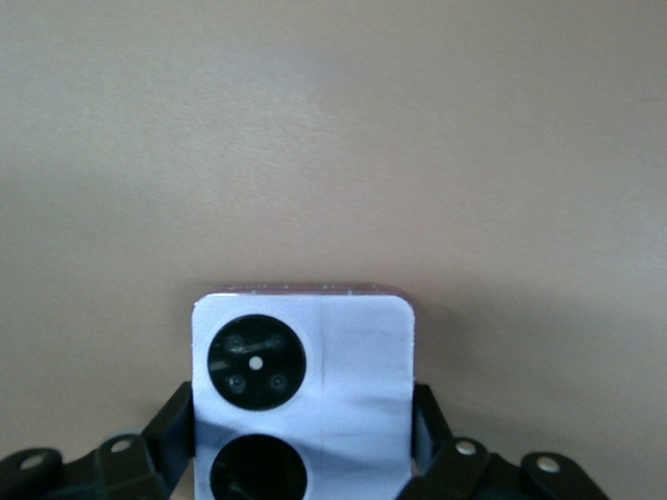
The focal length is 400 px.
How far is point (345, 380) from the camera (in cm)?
13.6
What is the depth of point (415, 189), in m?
0.15
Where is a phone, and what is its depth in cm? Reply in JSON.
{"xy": [304, 374], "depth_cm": 13.5}
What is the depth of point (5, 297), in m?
0.16
